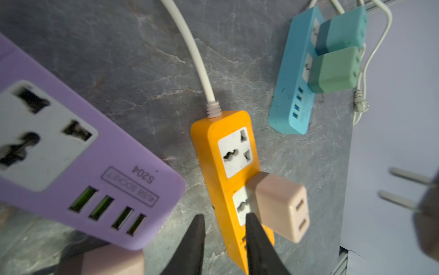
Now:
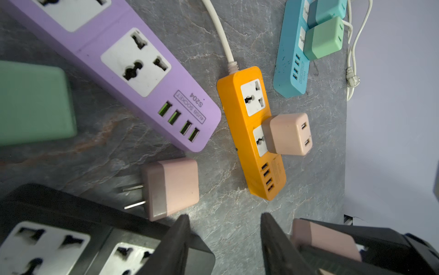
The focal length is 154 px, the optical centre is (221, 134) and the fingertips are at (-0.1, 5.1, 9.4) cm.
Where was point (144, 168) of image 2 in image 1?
out of view
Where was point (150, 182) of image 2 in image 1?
out of view
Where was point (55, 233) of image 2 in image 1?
out of view
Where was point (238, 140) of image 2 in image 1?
[215, 200]
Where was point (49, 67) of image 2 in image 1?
out of view
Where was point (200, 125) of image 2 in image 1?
[147, 210]
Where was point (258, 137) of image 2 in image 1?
[240, 201]
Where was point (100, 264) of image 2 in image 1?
out of view
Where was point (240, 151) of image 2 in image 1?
[217, 211]
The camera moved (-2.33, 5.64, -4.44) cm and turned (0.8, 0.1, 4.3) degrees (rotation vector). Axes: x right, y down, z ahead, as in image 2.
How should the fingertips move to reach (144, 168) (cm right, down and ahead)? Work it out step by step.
In image 1: out of view, so can't triangulate
Depth by eye ≈ 12.8 cm
Right of the camera ≈ -6.5 cm
Down from the camera ≈ 2.6 cm
From the fingertips = (right, down, depth) - fingertips = (-6.5, 2.6, 12.8) - (-0.1, 5.1, 9.4) = (-6.4, -2.5, 3.4) cm
If I closed now, would that point be between the fingertips? no
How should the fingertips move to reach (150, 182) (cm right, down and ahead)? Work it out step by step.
In image 1: out of view, so can't triangulate
Depth by eye ≈ 12.0 cm
Right of the camera ≈ -5.6 cm
Down from the camera ≈ 3.5 cm
From the fingertips = (right, down, depth) - fingertips = (-5.6, 3.5, 12.0) - (-0.1, 5.1, 9.4) = (-5.5, -1.6, 2.6) cm
If I closed now, would that point be between the fingertips? no
